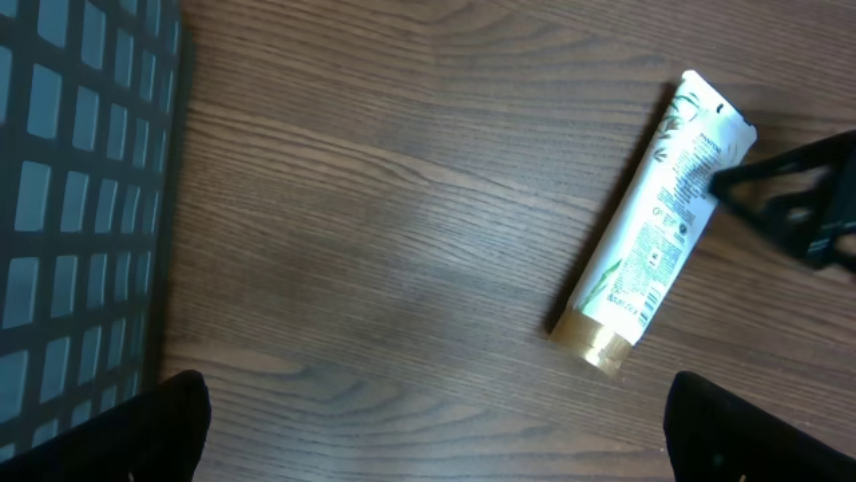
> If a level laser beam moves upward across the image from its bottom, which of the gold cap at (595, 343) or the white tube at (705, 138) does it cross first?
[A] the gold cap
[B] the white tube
[A] the gold cap
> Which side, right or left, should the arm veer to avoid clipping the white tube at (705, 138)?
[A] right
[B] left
[B] left
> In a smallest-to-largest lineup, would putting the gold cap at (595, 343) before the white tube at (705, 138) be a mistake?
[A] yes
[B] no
[B] no
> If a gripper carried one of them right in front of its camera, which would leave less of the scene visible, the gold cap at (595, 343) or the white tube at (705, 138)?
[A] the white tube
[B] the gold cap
[A] the white tube
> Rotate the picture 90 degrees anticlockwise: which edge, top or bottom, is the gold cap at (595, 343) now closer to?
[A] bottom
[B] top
[B] top
